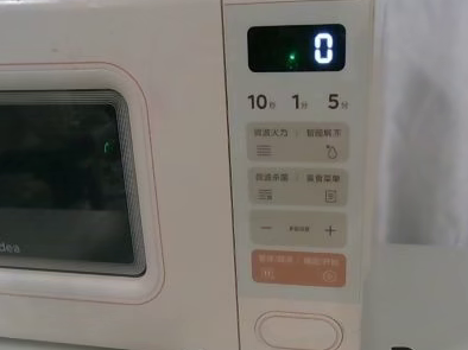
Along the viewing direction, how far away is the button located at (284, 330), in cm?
30.8
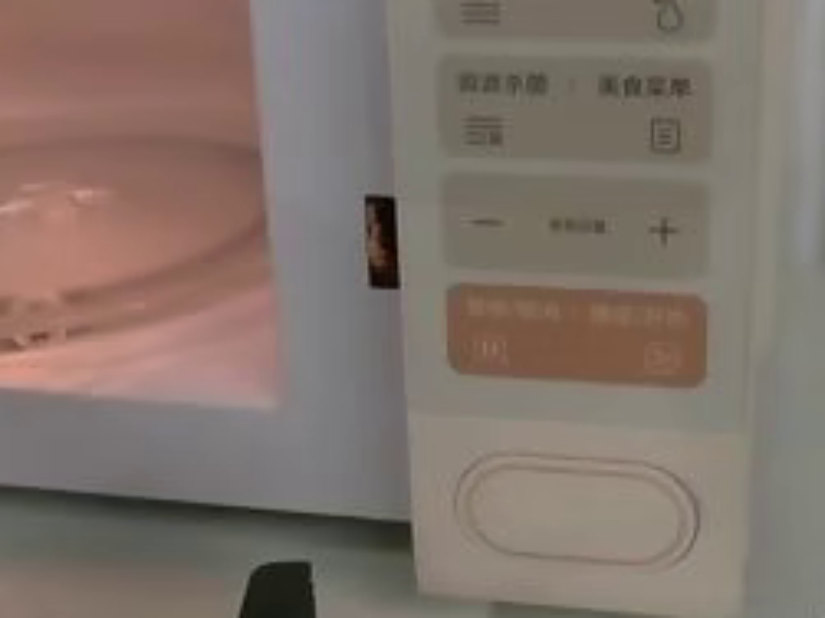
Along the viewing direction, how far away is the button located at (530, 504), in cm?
30.8
